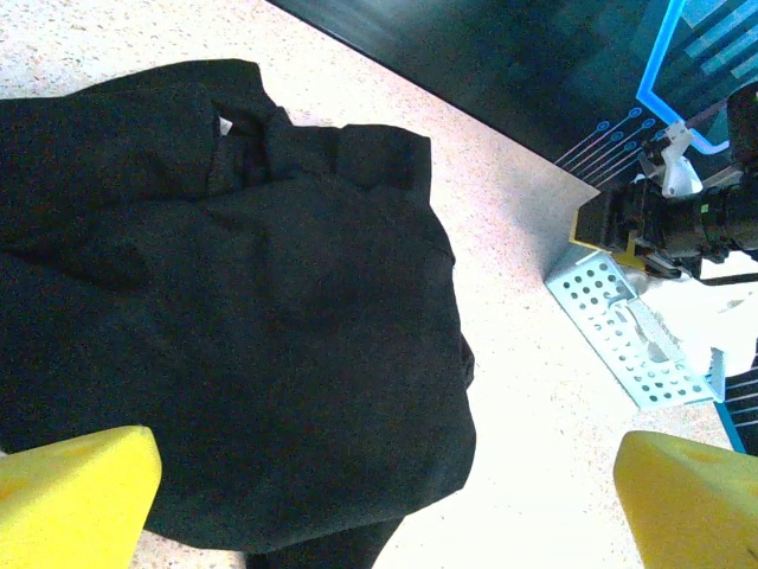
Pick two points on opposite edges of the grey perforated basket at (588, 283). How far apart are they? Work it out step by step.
Real size: about 21.1 cm
Edge pixels: (554, 269), (706, 401)
Size in pixels = sqrt((706 - 554)^2 + (401 - 269)^2) = 201 px
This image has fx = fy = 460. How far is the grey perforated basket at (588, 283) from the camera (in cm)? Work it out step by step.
Depth = focal length * real size / size in pixels = 460 * 21.1 / 201 = 48.3 cm
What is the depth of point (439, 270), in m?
0.28
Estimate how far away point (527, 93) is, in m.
0.59
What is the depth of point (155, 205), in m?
0.20
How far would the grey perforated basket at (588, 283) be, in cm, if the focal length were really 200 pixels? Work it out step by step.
Depth = focal length * real size / size in pixels = 200 * 21.1 / 201 = 21.0 cm
